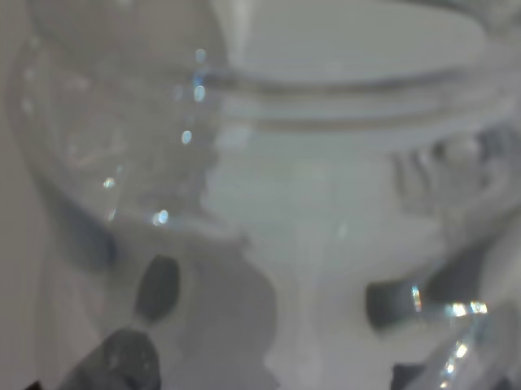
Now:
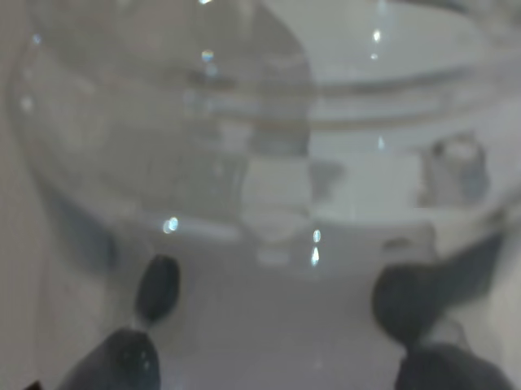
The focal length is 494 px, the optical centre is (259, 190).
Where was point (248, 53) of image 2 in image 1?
[200, 11]
